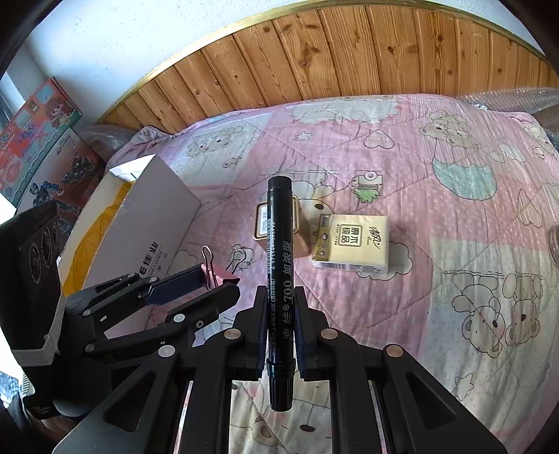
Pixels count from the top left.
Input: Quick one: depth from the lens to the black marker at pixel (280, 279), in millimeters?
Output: Looks like 106 mm.
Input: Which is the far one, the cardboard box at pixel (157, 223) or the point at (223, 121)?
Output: The point at (223, 121) is farther.
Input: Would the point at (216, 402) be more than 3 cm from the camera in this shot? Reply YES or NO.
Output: YES
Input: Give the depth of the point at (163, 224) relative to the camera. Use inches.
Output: It's about 11.0 in away.
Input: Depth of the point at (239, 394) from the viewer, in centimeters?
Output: About 17.8 cm.
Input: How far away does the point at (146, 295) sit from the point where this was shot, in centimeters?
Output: Depth: 13.2 cm.
